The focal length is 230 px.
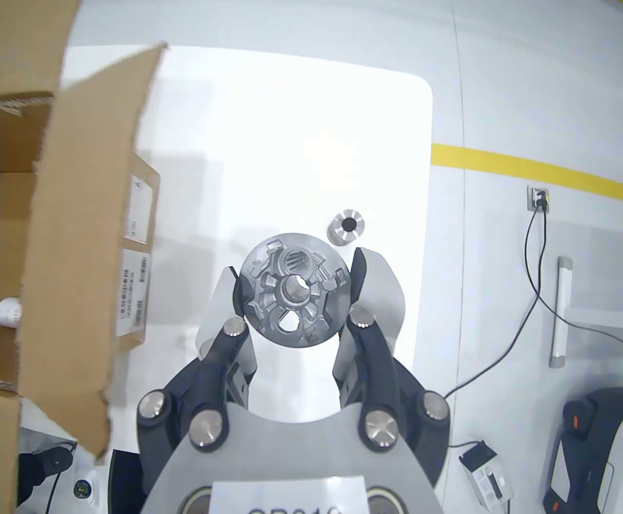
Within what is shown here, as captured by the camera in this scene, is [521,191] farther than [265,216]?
Yes

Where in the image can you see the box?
(73, 219)

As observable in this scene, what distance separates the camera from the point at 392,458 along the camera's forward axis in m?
0.056

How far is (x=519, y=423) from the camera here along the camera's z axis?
0.860m

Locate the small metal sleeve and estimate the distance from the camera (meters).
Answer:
(346, 227), 0.281 meters

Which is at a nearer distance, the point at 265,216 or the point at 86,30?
the point at 265,216

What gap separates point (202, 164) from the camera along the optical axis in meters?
0.328

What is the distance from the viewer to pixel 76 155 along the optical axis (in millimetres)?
151

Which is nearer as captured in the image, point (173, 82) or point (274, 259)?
point (274, 259)

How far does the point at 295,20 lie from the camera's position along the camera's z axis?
1.010 m

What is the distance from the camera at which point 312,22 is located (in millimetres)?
1013

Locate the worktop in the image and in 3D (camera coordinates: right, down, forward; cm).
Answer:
(271,145), at (-4.5, -15.8, 33.4)

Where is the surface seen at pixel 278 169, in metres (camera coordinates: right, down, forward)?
(-0.036, -0.121, 0.332)

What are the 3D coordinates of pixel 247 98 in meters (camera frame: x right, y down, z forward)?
(-0.081, -0.232, 0.337)

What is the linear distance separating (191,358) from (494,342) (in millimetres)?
1080

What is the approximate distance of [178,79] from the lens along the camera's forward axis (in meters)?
0.335

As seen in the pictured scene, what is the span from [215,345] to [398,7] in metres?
1.667

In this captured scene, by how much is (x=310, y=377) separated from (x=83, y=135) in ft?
1.104

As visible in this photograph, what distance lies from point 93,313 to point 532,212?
139.4cm

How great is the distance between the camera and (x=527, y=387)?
87.6cm
